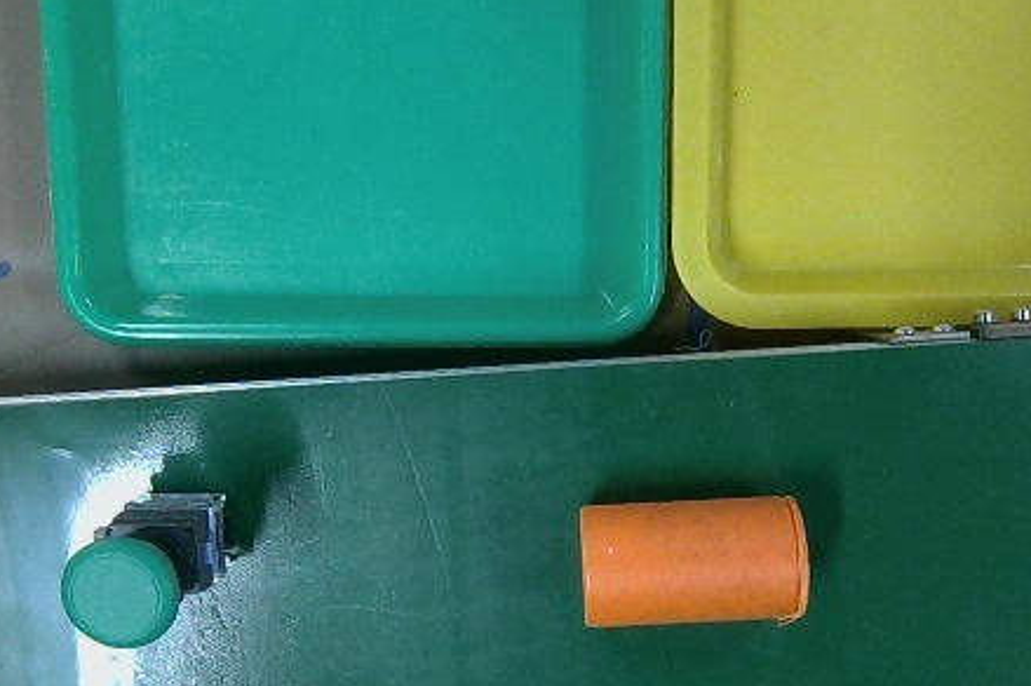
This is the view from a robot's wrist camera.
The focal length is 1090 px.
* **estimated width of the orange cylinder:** 4 cm
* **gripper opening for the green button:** 4 cm
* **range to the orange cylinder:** 40 cm
